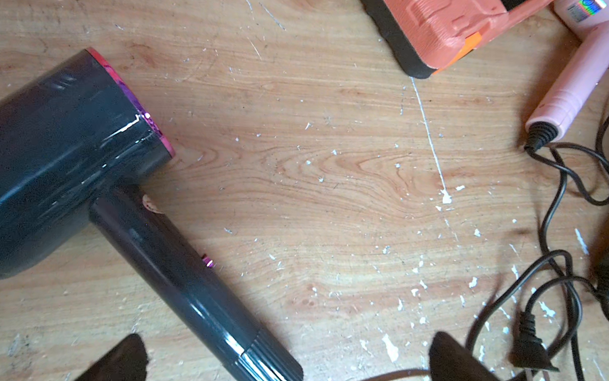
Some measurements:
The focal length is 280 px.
From the lens, point x=162, y=155 is about 163 mm away.
The scene depth at point x=233, y=328 is 166 mm.
Point x=403, y=97 sits deeper in the scene than point x=254, y=98, by 50 mm.
In the real scene, point x=133, y=35 and point x=162, y=155 are separated by 126 mm, point to point.
